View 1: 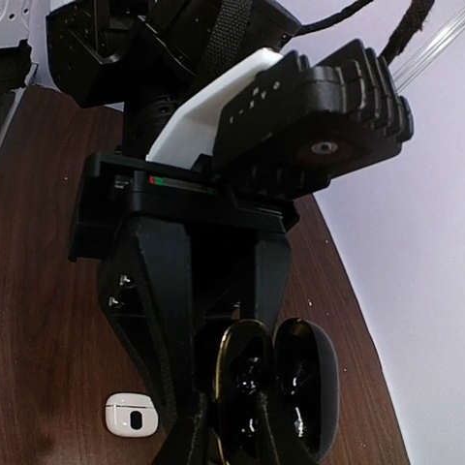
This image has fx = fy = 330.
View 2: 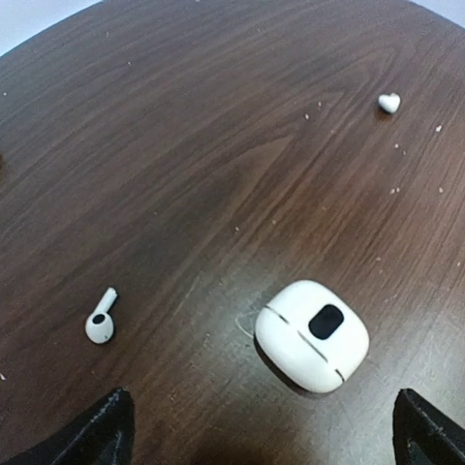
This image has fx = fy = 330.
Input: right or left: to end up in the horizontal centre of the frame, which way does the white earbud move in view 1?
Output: Right.
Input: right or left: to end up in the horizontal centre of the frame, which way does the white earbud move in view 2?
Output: Right.
